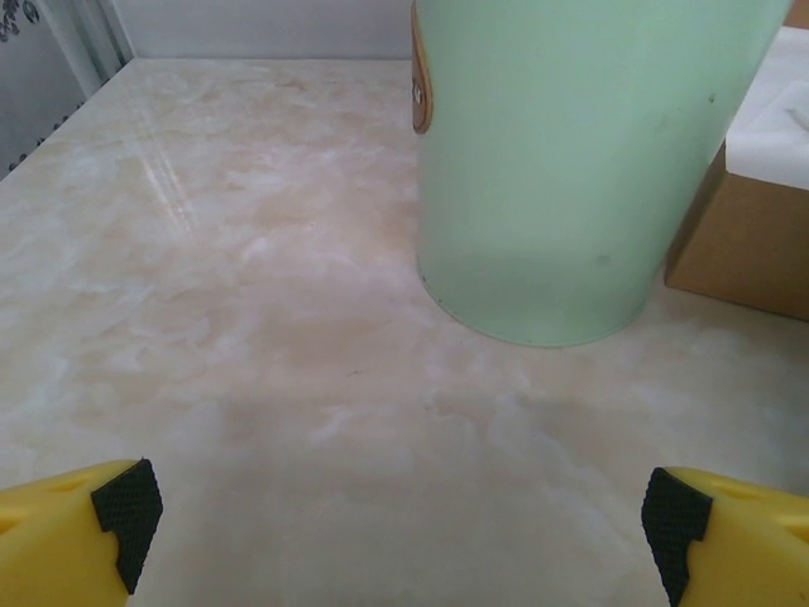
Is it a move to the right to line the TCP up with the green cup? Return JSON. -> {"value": true}
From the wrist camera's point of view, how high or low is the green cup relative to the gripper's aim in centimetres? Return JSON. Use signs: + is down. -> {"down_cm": -6.0}
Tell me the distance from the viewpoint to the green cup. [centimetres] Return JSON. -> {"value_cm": 12.7}
